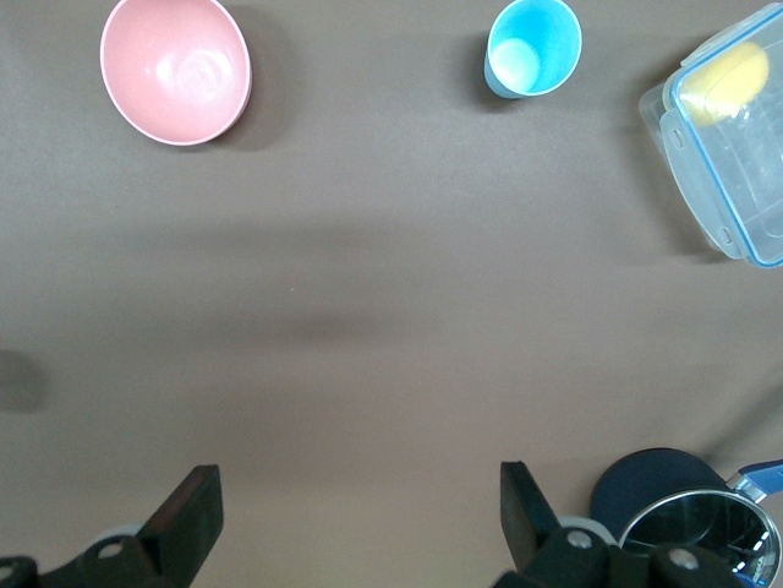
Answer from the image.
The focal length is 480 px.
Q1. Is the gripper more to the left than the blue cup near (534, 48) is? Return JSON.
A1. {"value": true}

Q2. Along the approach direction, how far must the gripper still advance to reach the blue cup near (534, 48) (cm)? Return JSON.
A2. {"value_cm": 32}

